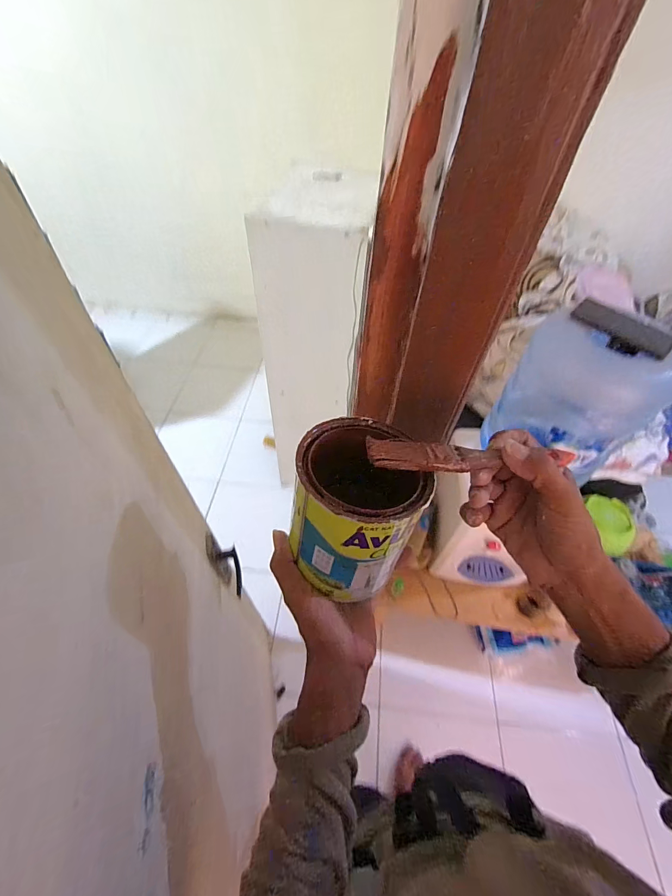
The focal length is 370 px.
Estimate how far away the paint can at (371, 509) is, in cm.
30.0
